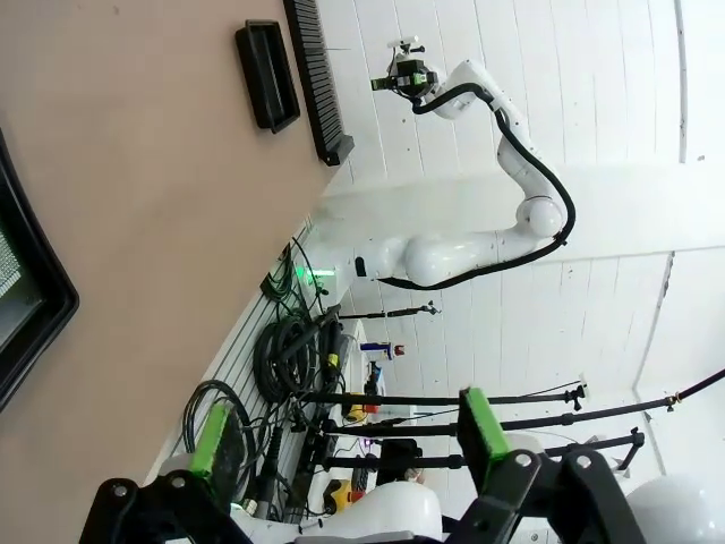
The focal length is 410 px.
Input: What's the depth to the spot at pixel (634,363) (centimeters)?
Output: 251.4 centimeters.
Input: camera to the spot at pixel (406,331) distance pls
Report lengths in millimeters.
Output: The depth is 2704 millimeters.
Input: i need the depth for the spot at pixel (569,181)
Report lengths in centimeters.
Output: Around 193.3 centimeters.
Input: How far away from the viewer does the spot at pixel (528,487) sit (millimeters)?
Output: Maybe 85 millimeters.
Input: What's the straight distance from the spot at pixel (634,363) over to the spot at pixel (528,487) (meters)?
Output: 3.207 meters
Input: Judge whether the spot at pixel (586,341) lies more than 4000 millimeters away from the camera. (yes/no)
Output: No.
